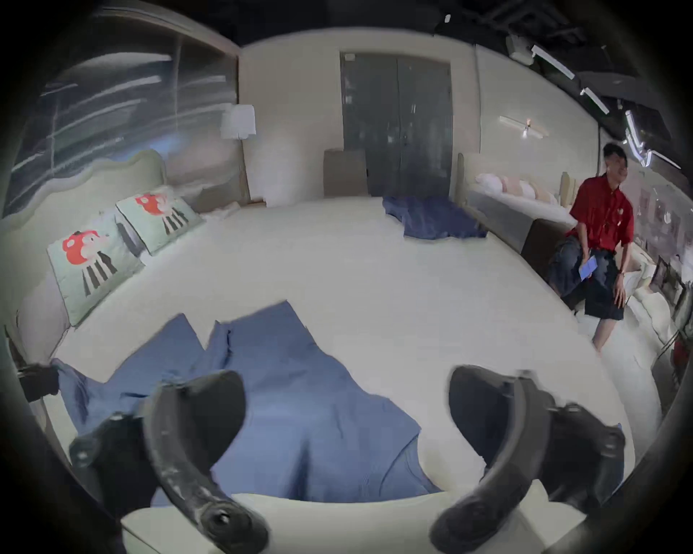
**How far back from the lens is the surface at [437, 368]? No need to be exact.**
Close to 24 centimetres.

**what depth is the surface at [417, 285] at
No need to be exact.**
I'd say 40 centimetres.

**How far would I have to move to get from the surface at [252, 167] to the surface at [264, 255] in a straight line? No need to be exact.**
The distance is about 242 centimetres.

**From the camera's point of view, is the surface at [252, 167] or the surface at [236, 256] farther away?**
The surface at [252, 167] is farther.

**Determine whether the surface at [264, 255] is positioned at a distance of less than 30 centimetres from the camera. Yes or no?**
no

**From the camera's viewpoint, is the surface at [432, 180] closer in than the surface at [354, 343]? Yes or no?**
no

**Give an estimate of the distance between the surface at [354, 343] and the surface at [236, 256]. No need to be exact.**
I get 47 centimetres.

